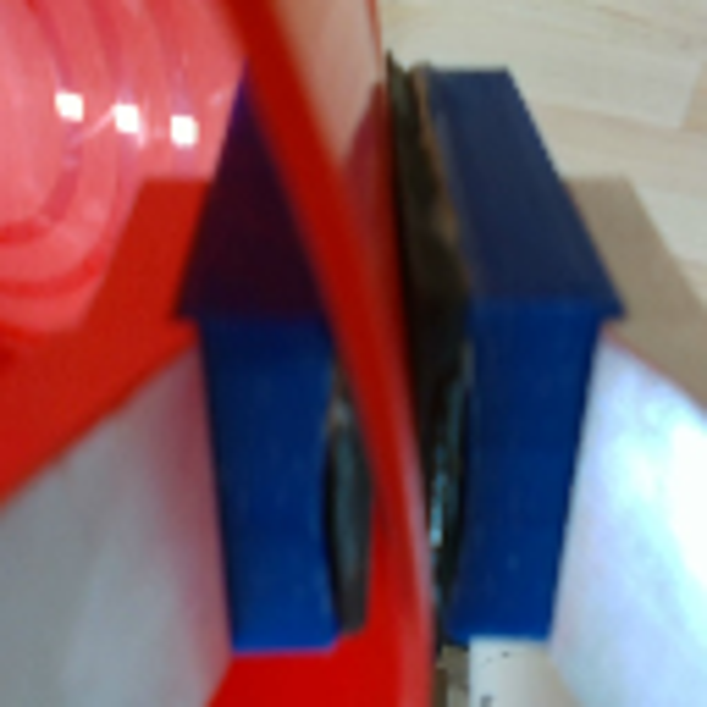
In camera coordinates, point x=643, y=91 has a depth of 37.0 centimeters.
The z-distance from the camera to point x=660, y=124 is 37.9 centimeters.
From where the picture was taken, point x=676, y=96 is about 36.9 centimeters away.
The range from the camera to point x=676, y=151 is 38.5 centimeters.
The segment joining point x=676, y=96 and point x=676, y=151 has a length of 2.6 centimeters.
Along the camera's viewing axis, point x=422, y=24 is 36.6 centimeters out.
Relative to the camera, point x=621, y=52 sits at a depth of 36.1 centimeters.
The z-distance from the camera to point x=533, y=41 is 36.4 centimeters.
